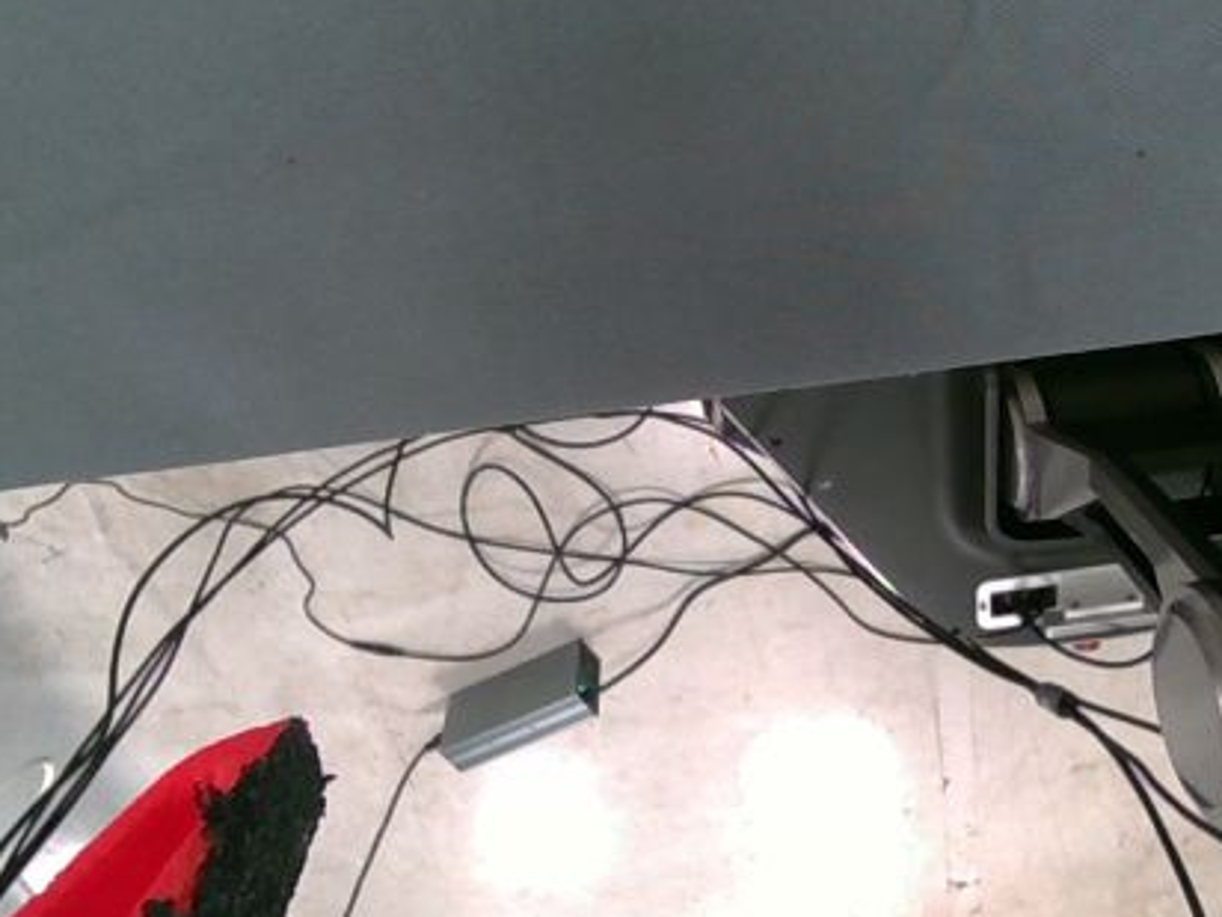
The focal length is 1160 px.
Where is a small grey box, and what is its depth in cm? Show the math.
Location: (544, 695)
Edge pixels: (439, 740), (597, 672)
Span in pixels = √((597 − 439)² + (740 − 672)²) = 172 px
Real span ≈ 21.5 cm
Distance from the camera = focal length × real span ÷ span in pixels = 1160 × 21.5 ÷ 172 = 145.0 cm
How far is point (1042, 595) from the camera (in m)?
1.005
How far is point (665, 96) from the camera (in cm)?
20.3
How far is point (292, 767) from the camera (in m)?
0.090
